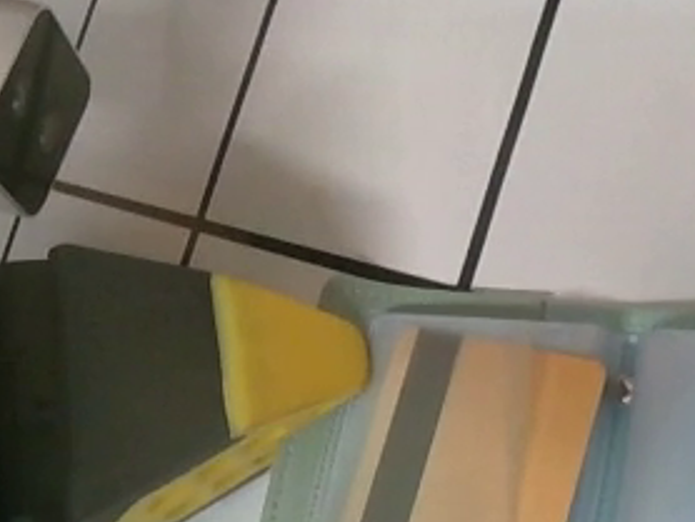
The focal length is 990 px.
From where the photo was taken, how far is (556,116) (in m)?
0.216

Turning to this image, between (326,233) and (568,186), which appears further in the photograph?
(326,233)

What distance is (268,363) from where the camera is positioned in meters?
0.206

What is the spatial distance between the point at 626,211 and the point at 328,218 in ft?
0.277

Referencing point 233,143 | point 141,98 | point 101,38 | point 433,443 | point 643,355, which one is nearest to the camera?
point 643,355

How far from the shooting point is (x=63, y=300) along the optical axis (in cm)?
20.8

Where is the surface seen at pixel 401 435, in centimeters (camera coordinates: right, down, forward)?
(1.2, 3.7, 20.7)

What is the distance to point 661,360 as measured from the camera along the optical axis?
0.576ft

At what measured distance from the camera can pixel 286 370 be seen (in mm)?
208

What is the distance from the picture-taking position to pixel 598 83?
21.0cm

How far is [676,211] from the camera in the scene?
19.0cm

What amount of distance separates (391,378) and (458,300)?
0.023 m

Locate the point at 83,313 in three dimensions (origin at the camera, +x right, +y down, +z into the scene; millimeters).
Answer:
(-53, 11, 206)

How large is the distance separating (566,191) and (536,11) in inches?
1.84

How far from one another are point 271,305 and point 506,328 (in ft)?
0.162

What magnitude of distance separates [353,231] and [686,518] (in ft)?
0.374

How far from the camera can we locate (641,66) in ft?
0.670

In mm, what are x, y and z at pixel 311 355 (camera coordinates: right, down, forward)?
(-7, 20, 213)

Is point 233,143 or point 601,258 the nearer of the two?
point 601,258

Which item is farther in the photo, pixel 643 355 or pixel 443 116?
pixel 443 116

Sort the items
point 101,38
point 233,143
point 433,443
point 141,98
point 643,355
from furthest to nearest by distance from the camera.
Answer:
point 101,38, point 141,98, point 233,143, point 433,443, point 643,355

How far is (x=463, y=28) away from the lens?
0.790 feet

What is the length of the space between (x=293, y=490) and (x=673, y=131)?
113mm
